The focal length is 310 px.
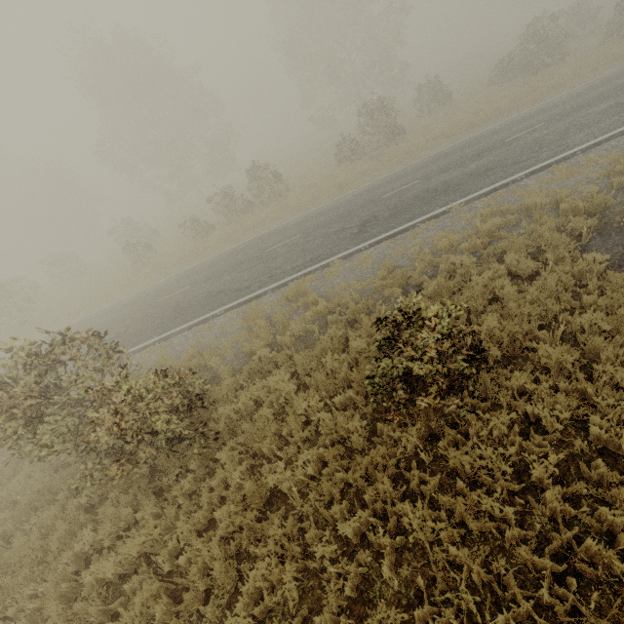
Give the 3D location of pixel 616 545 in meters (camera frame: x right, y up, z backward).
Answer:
(3.34, -2.56, -3.42)

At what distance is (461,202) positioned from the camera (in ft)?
36.0

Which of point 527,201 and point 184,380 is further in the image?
point 527,201

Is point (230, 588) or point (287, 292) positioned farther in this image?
point (287, 292)

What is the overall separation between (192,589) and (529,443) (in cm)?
538

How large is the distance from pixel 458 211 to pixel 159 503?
1180 centimetres

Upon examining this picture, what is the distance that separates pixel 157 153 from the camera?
33469 mm

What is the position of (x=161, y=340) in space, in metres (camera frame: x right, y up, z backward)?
(-5.68, -1.08, -11.76)

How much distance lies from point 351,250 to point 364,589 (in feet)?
30.9

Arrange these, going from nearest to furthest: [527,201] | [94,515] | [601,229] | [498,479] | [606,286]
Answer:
1. [498,479]
2. [606,286]
3. [94,515]
4. [601,229]
5. [527,201]

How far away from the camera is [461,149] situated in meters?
15.3

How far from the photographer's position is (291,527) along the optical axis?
4.73 m

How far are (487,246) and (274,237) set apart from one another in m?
10.1

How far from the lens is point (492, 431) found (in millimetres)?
4559

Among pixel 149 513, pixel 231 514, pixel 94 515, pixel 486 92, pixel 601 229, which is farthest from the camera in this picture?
pixel 486 92

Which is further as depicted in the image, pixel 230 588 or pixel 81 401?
pixel 81 401

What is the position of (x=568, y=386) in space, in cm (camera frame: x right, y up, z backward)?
(394, -114, -478)
